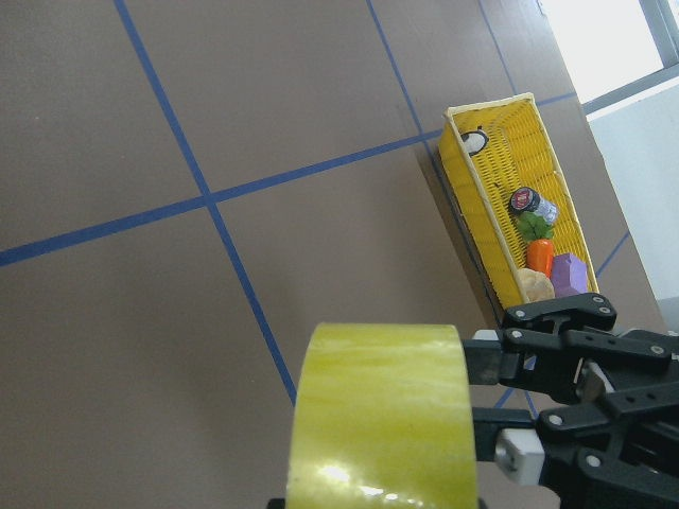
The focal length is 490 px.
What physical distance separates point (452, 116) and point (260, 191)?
0.33 m

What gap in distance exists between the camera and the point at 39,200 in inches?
14.31

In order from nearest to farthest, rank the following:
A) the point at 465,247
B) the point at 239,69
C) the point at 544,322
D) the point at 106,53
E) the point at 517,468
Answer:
the point at 517,468 → the point at 544,322 → the point at 106,53 → the point at 239,69 → the point at 465,247

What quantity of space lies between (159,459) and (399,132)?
0.52 meters

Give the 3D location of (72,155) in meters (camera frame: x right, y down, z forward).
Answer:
(-0.211, -0.080, 0.387)

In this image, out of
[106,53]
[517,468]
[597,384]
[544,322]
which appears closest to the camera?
[517,468]

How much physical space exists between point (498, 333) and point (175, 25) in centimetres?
43.1

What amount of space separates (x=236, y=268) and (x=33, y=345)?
176mm

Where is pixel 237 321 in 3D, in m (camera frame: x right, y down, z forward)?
(-0.094, 0.060, 0.452)

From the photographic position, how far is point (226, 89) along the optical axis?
50.8cm

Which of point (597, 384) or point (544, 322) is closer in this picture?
point (597, 384)

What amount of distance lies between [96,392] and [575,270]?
28.79 inches

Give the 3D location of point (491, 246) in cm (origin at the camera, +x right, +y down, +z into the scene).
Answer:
(22.4, -1.5, 72.6)

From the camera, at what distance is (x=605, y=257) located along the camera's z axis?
45.52 inches

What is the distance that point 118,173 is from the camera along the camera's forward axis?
1.342ft

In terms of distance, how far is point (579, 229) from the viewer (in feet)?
2.87

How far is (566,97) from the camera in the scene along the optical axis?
1.25 meters

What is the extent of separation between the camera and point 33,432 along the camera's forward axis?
327 mm

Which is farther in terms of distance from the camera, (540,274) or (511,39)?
(511,39)

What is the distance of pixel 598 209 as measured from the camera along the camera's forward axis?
3.961ft

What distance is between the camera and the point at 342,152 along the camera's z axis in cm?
60.8

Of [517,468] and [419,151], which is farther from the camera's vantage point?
[419,151]

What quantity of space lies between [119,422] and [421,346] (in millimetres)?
295
